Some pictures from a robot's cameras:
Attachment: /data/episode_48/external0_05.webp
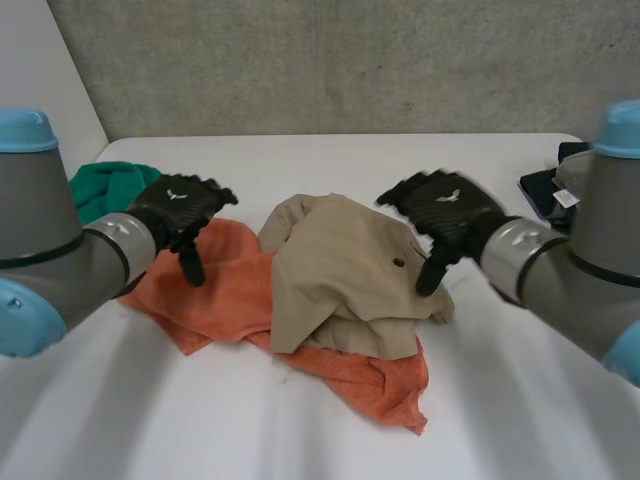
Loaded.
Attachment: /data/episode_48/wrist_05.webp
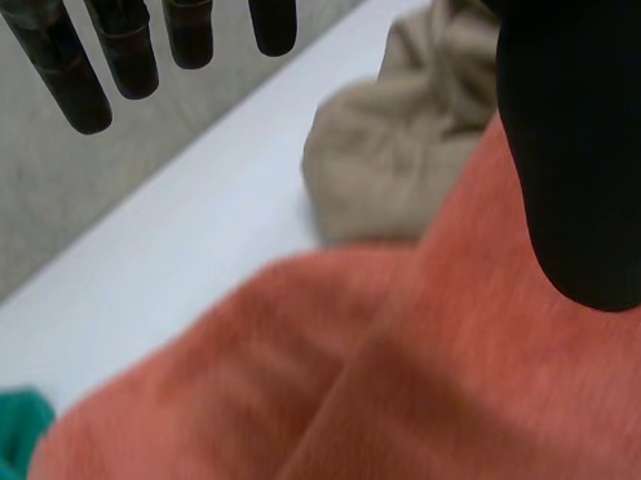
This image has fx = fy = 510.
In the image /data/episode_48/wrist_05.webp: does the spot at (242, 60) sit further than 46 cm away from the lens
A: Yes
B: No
A
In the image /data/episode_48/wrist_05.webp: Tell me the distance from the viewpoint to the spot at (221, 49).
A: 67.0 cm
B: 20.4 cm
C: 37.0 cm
A
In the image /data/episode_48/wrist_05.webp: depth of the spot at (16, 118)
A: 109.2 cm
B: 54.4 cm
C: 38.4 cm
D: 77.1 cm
B
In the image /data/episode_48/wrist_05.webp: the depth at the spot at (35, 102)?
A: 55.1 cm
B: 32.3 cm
A
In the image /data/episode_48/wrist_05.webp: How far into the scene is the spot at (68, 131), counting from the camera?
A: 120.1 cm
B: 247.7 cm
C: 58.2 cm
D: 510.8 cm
C
